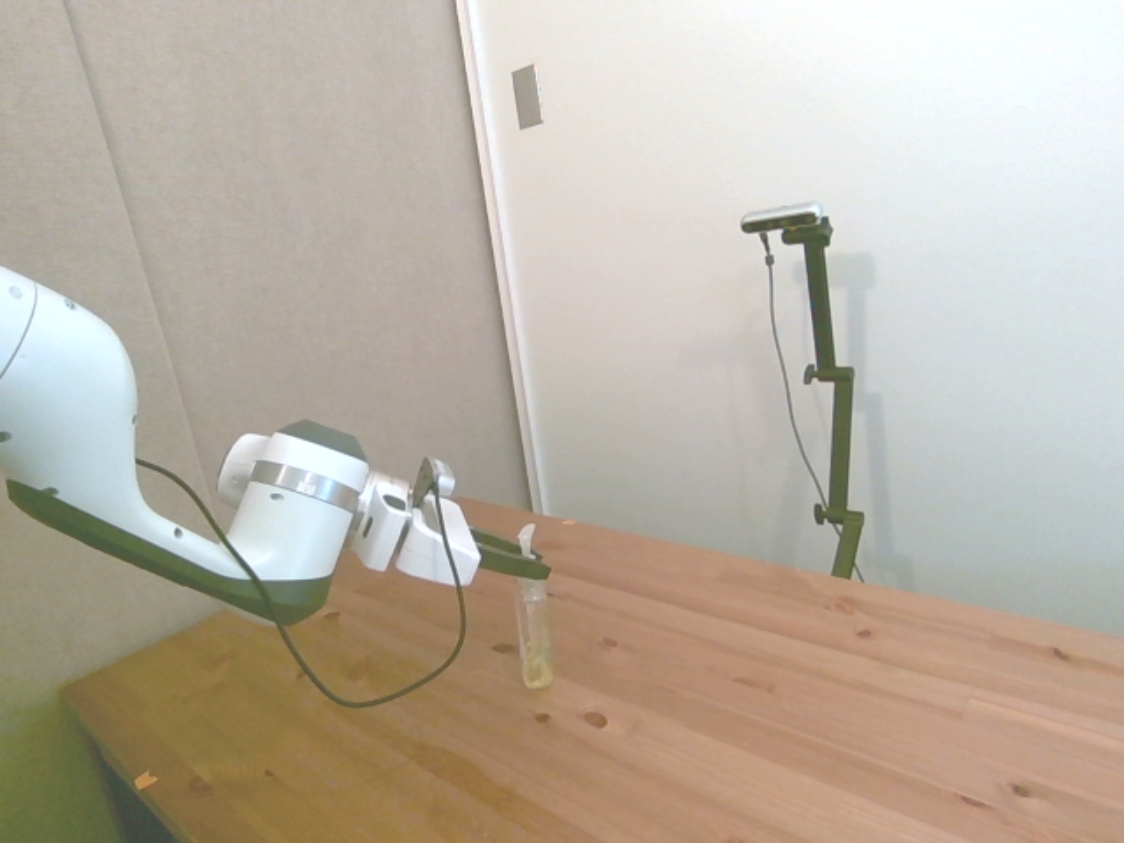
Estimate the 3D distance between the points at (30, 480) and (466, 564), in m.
0.352
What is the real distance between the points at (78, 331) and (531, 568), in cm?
48.3
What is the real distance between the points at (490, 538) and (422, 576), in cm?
13.8
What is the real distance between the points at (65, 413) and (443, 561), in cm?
33.5
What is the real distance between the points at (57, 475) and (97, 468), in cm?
2.2
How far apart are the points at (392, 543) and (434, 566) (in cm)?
4.6
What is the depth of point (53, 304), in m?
0.445
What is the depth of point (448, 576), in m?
0.673
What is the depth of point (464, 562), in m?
0.674
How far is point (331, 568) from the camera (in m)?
0.618
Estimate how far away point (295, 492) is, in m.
0.599
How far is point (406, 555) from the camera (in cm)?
66.9
